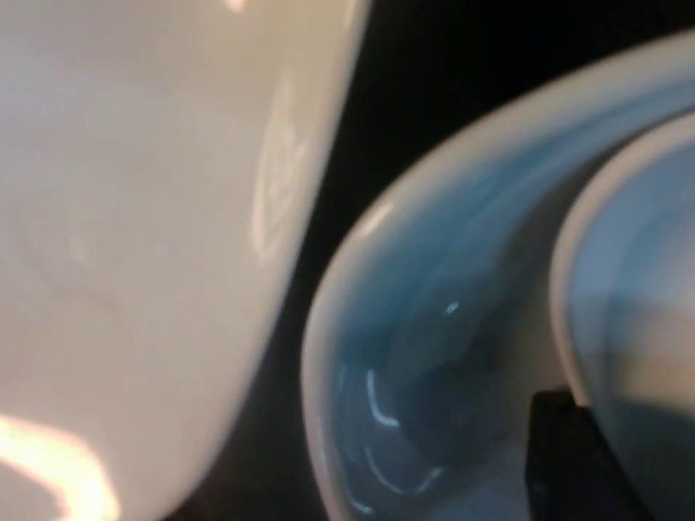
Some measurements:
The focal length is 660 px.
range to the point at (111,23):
8.9 cm
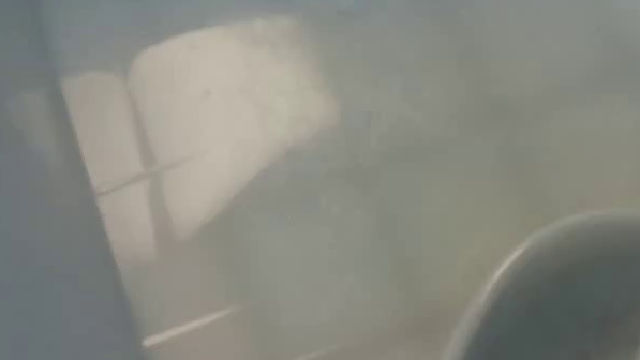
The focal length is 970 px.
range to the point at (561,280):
23.4 cm
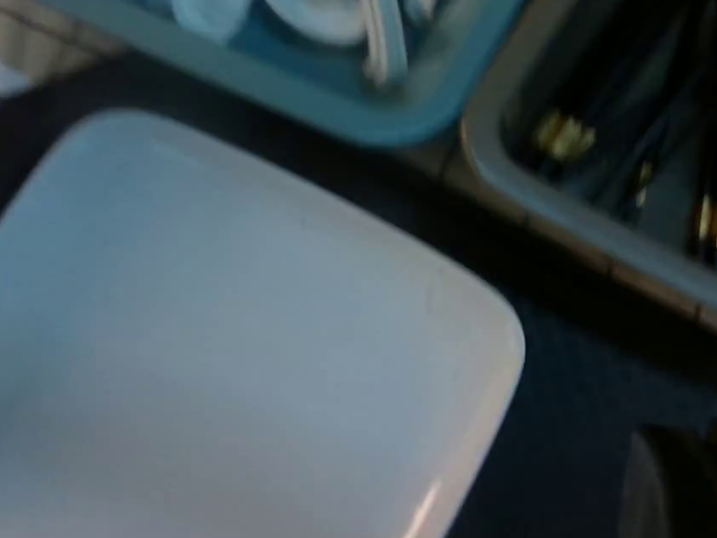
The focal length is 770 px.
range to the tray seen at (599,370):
35.1 cm
